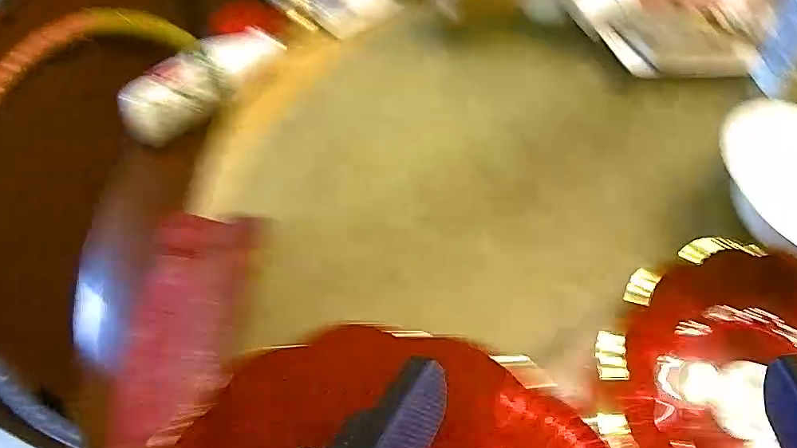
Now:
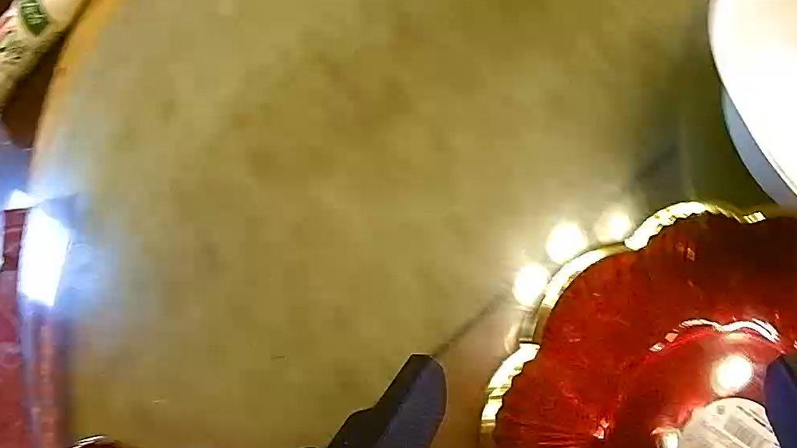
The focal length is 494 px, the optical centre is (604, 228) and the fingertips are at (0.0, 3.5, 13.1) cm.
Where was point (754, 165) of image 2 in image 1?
[753, 226]
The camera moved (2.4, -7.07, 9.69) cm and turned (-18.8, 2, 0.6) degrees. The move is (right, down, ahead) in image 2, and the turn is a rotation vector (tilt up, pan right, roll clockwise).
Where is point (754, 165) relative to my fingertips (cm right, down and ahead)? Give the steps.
In image 1: (753, 226)
Lens distortion: small
With the camera's turn undone = (753, 226) rotated by (18.8, -2, -0.6) degrees = (741, 57)
Shift in y = 57 - 165 = -108 px
Pixels from centre = 57 - 228 = -171 px
Depth = (focal length * move down - pixels from centre * move ahead) / shift = (494 * (-7.07) - (-171) * 9.69) / (-108) = (-3492.58 - (-1656.99)) / (-108) = -1835.59 / (-108) = 17.0 cm
Right of the camera: about 5.3 cm
Down from the camera: about -2.3 cm
Offset = (right, down, depth) - fingertips = (5.3, -2.3, 17.0) - (0.0, 3.5, 13.1) = (5.3, -5.8, 3.9) cm
Between the fingers? no
